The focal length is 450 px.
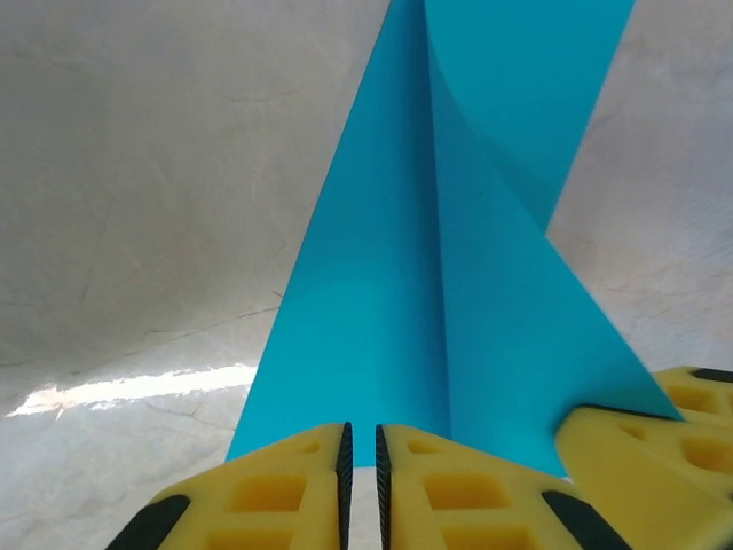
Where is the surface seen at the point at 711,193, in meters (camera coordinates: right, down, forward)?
(0.215, -0.051, 0.272)

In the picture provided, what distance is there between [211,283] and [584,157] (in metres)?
0.16

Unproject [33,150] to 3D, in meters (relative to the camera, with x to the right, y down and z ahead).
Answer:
(-0.061, -0.023, 0.083)

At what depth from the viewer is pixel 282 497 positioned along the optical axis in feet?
0.23

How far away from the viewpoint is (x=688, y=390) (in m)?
0.12

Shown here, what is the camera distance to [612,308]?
0.24m

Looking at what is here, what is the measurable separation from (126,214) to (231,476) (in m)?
0.06

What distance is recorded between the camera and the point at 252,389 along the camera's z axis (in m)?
0.13

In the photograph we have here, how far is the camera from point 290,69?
10.5cm

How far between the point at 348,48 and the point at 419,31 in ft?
0.08

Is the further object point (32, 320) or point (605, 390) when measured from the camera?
point (605, 390)

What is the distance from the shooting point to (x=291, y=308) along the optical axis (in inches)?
4.94

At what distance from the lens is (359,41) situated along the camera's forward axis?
0.11 m

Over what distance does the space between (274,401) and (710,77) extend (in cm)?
26.3

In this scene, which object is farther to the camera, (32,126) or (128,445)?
(128,445)

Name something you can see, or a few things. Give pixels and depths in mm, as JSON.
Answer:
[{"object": "creased paper", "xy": [378, 287], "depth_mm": 140}]

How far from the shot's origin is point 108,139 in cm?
8.9

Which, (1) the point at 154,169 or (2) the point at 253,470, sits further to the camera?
(1) the point at 154,169
